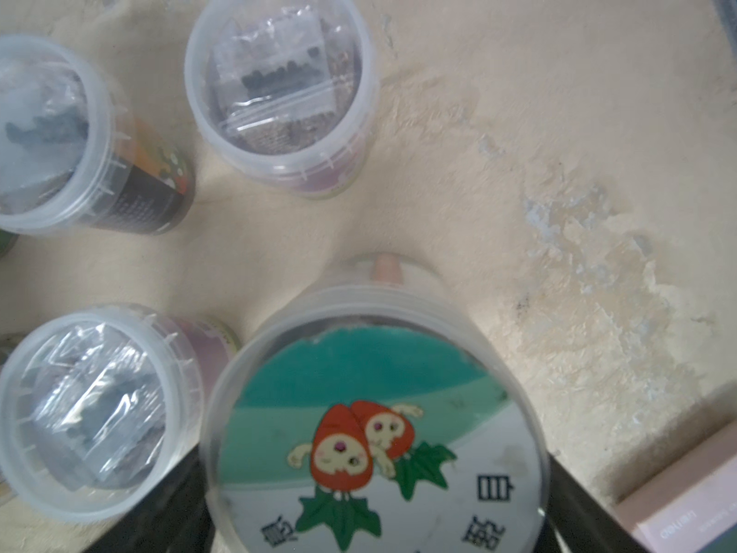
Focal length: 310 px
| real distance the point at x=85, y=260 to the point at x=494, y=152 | 237mm |
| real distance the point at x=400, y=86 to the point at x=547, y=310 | 138mm |
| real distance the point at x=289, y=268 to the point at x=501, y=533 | 138mm |
